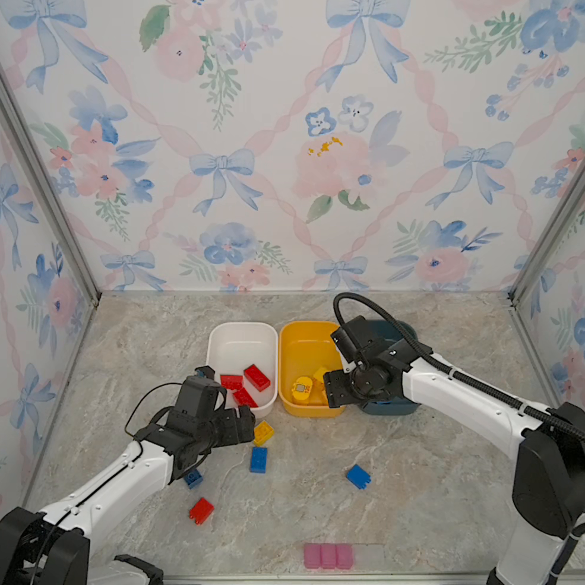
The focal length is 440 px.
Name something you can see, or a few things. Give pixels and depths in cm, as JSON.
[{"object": "pink block strip", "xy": [316, 555], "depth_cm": 80.5}, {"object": "red small brick", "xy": [203, 508], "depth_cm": 87.9}]
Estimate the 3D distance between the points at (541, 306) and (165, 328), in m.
1.002
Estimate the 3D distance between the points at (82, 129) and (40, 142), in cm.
10.0
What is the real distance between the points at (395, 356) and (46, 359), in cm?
84.1
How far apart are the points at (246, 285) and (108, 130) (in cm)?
50.9
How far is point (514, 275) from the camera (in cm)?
123.1
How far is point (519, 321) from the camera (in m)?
1.218
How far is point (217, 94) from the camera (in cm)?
87.6
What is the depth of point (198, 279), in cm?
123.4
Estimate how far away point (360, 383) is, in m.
0.736
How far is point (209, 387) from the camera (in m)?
0.694
